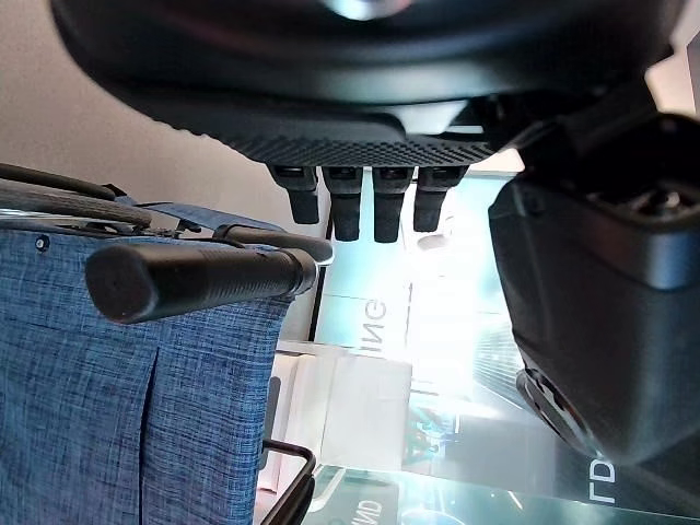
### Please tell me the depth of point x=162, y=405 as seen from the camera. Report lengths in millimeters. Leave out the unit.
233

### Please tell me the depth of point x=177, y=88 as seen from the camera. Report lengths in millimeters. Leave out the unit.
50

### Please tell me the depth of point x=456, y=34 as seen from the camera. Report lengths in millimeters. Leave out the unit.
43

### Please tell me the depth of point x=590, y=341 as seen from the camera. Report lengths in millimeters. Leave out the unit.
62

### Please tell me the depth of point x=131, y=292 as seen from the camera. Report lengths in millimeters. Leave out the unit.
106

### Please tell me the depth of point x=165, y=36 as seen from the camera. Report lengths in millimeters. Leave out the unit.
43

